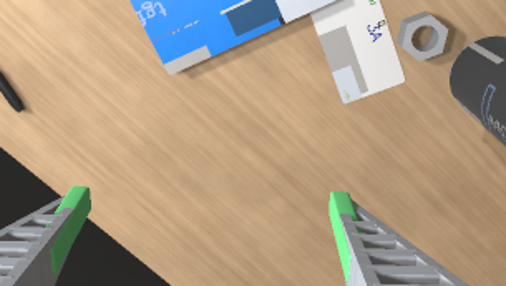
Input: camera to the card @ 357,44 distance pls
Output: Maybe 42.7 cm.
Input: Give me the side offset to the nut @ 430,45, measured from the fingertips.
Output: 15.2 cm to the right or so.
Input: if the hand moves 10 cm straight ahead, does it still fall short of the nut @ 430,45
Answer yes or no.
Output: Yes
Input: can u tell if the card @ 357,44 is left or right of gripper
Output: Should be right.
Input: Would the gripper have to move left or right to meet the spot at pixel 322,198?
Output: Right, no doubt.
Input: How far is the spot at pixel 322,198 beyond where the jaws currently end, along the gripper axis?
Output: 29.6 cm from the fingertips.
